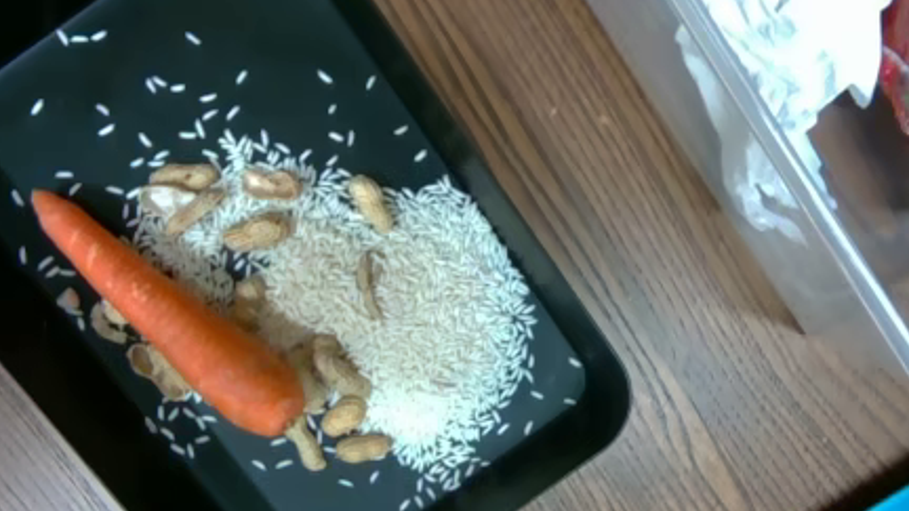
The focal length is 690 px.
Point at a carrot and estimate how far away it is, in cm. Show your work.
Pixel: (245, 381)
Endpoints: (32, 201), (291, 419)
Size in the image = sqrt((291 - 32)^2 + (419 - 201)^2) = 339 px
True size ≈ 13.4 cm
Distance from the camera = focal length * true size / size in the image = 690 * 13.4 / 339 = 27.3 cm
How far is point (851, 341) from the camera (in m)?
0.309
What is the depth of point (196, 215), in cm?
27.9
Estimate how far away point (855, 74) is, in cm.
26.4
